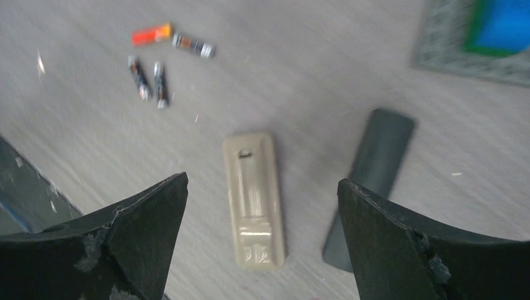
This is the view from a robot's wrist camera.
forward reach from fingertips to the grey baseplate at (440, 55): 124 mm
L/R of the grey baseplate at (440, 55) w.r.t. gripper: right
